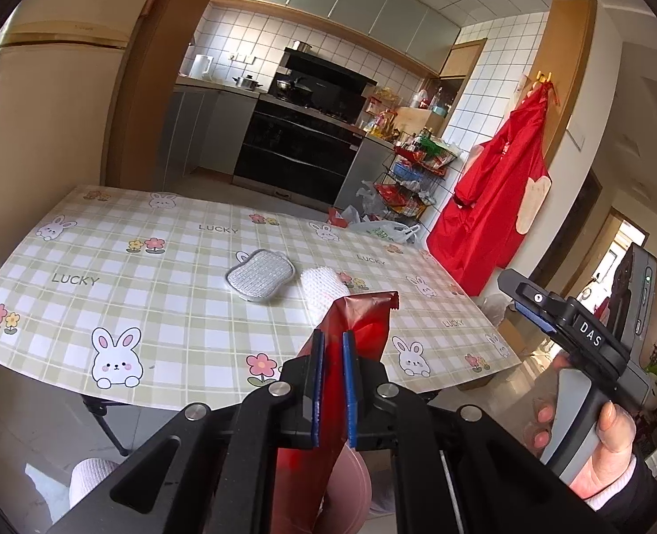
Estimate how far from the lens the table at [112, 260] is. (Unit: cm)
About 36.0 cm from the camera.
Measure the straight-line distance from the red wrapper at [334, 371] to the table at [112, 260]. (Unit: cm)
It comes to 45.1 cm.
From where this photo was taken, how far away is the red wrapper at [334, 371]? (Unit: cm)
Its depth is about 11.4 cm.
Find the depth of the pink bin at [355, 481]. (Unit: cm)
Roughly 35.1 cm from the viewpoint.
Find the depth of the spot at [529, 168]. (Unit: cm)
Looks like 84.3 cm.
